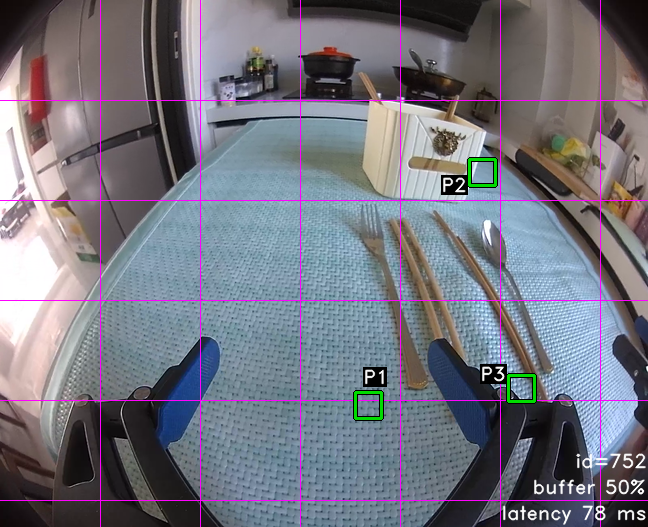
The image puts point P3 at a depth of 138 mm.
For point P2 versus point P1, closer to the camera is point P1.
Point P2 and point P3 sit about 508 mm from each other.
